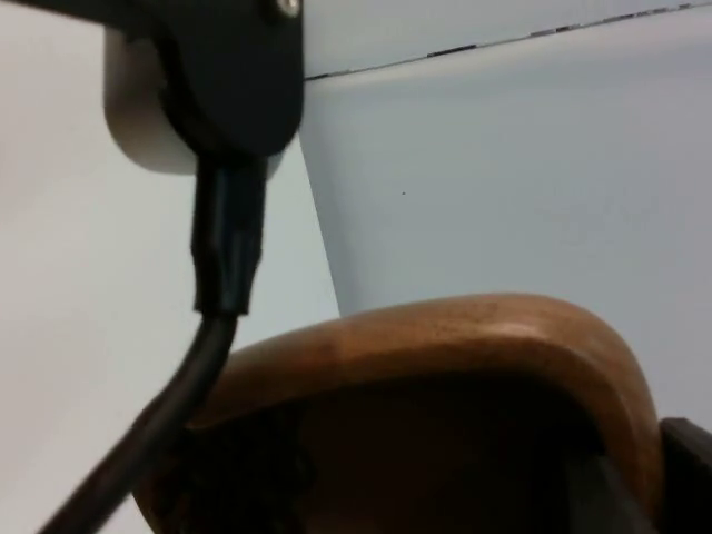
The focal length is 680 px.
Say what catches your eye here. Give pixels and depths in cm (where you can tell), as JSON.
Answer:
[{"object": "cup", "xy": [446, 345]}, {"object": "grey wall", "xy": [535, 167], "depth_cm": 53.6}]

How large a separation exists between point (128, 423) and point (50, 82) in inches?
8.34

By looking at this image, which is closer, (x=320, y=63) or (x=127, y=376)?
(x=127, y=376)

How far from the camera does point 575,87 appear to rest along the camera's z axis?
1.634ft

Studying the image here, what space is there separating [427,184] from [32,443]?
366 millimetres

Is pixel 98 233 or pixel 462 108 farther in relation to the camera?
pixel 462 108

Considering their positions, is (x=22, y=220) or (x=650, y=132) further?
(x=650, y=132)

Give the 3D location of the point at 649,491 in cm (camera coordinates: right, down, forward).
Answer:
(4.6, 3.2, 10.7)

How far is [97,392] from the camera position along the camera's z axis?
0.418 m

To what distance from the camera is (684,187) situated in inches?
19.27

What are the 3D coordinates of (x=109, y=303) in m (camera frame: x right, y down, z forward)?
(-0.153, 0.011, 0.426)

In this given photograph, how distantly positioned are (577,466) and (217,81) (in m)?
0.072

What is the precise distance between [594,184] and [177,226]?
31.2 cm

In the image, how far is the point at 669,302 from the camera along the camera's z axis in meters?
0.528

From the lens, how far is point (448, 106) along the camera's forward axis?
1.809 feet

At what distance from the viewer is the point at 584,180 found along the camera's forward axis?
0.521 meters

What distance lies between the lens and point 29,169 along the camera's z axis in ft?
1.248

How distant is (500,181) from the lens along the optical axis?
1.822ft
